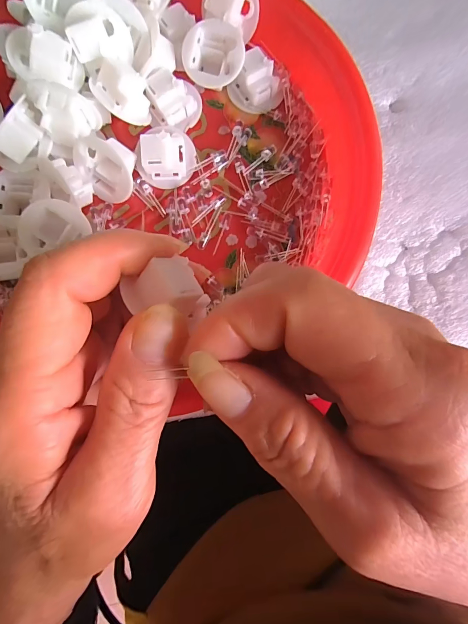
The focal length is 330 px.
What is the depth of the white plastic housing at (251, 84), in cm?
18.4
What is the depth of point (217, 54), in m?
0.18
